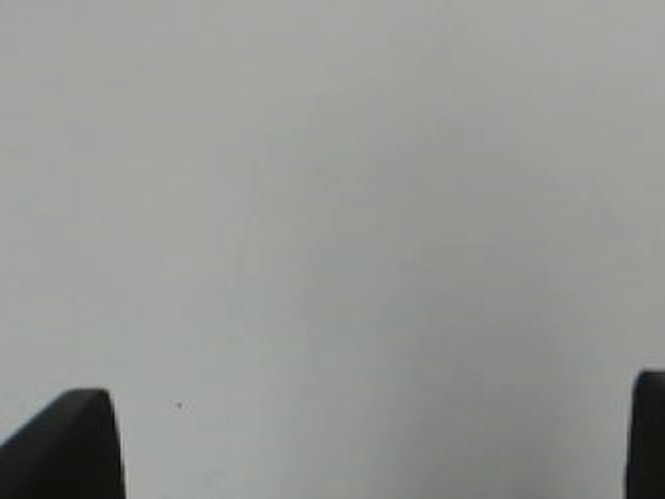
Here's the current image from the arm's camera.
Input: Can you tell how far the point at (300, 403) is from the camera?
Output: Approximately 357 mm.
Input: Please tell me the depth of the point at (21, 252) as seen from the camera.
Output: 378 mm, roughly.
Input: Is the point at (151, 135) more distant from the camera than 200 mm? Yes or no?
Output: yes
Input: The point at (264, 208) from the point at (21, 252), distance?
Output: Approximately 91 mm.
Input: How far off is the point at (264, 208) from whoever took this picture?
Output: The point at (264, 208) sits about 386 mm away.
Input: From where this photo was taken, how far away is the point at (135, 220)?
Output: Around 383 mm.
